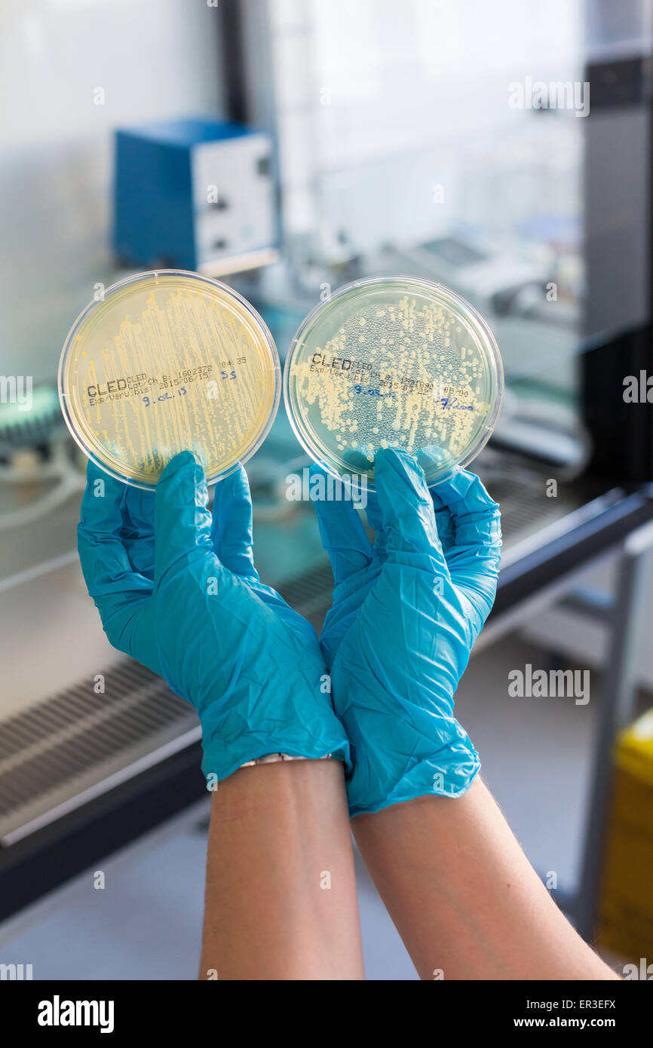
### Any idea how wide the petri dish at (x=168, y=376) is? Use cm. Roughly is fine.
9

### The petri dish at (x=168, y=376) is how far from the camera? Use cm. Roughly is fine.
54

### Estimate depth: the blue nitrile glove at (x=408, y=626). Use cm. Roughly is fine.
52

